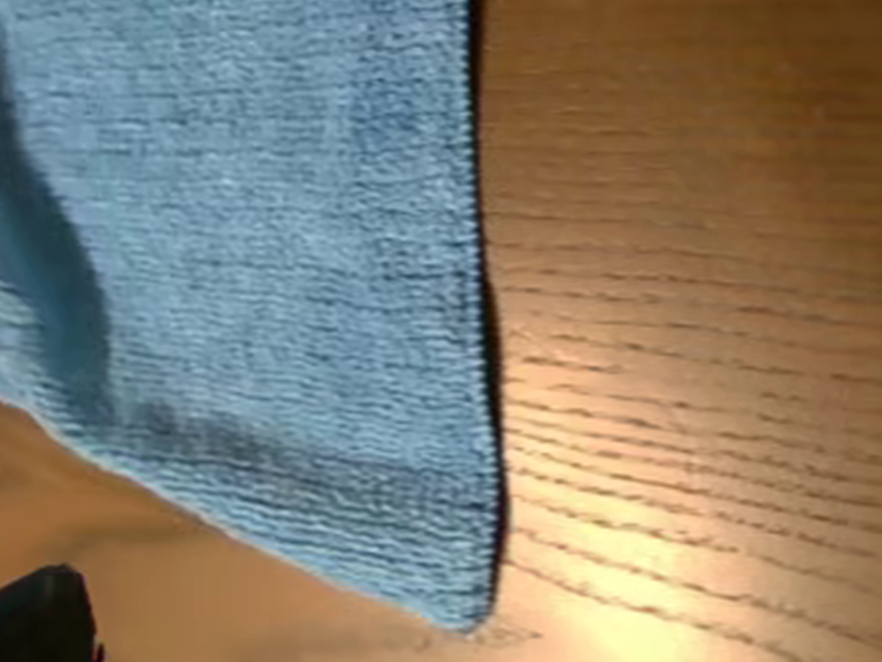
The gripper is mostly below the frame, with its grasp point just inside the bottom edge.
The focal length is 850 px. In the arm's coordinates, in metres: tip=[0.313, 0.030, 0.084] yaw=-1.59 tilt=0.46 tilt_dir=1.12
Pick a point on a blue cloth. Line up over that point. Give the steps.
Blue cloth: at (71, 87)
Where the gripper would land: (685, 400)
Offset right in the image ≈ -0.171 m
Offset up in the image ≈ 0.066 m
Image right, in the arm's axes = (cos(yaw), sin(yaw)) = (cos(-1.59), sin(-1.59)) = (-0.019, -1.000)
Image up, in the arm's axes = (-sin(yaw), cos(yaw)) = (1.000, -0.019)
Move = offset right × image right + offset up × image up = -0.171 × (-0.019, -1.000) + 0.066 × (1.000, -0.019) = (0.069, 0.170) m
New position = tip + move = (0.313, 0.030) + (0.069, 0.170) = (0.382, 0.200) m
Distance to move = √(0.069² + 0.170²) = 0.183 m
Lined up before moving (within 0.02 m)? 0.183 ≥ 0.02, so no
